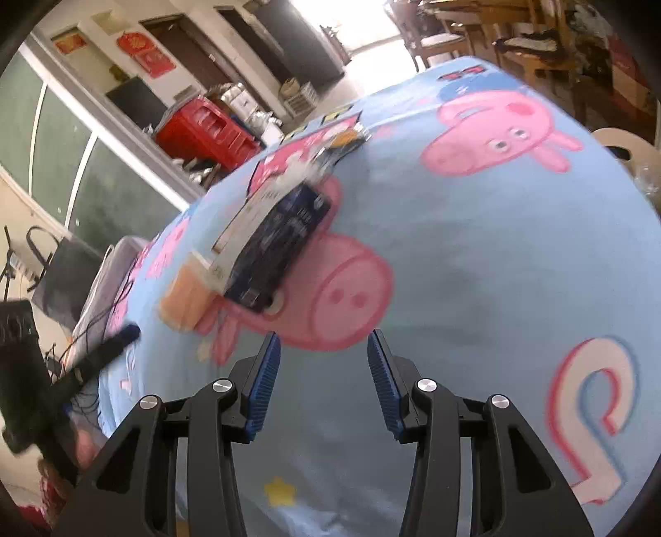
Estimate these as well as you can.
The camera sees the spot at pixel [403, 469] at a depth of 0.107 metres.
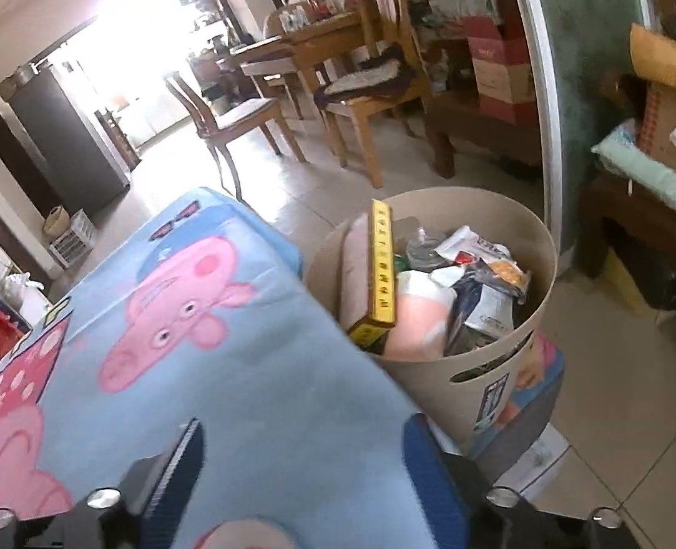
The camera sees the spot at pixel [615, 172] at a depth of 0.738 metres.
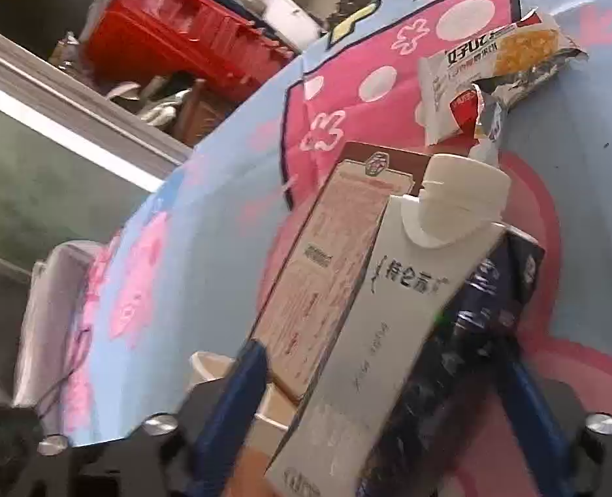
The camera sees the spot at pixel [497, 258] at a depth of 0.103 metres.
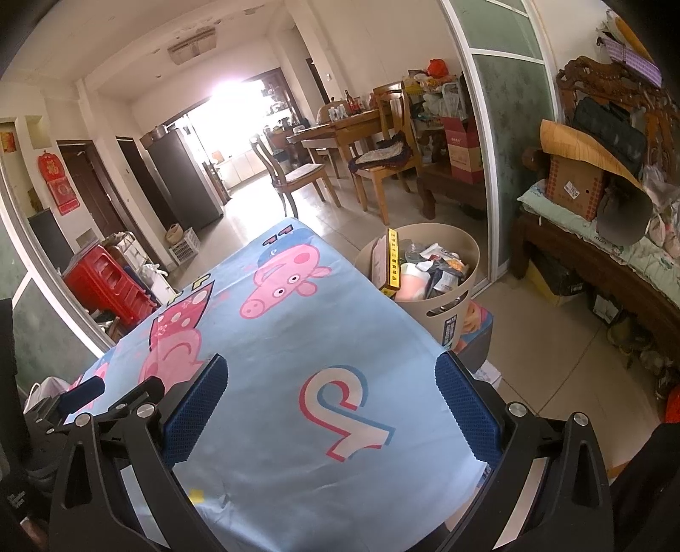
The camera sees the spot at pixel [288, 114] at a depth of 4.576 metres.
